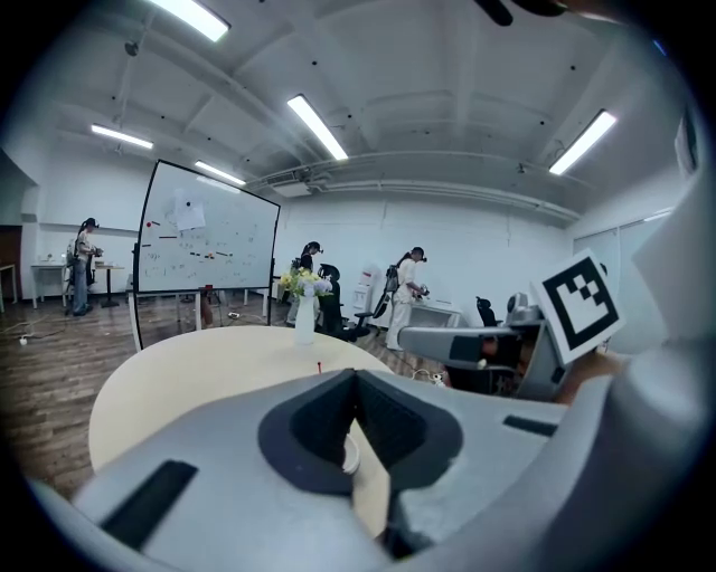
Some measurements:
In camera coordinates, point (360, 327) has a depth of 178 cm.
Taking depth into account, point (378, 346) and point (396, 296) are 81 cm apart.
The camera sees point (429, 201) at a depth of 294 cm.
From the viewpoint of this photo, point (364, 187) is 288 cm away.
In this image, the depth of point (236, 181) is roughly 294 cm.
From where the picture was taken, point (378, 346) is about 247 cm away.
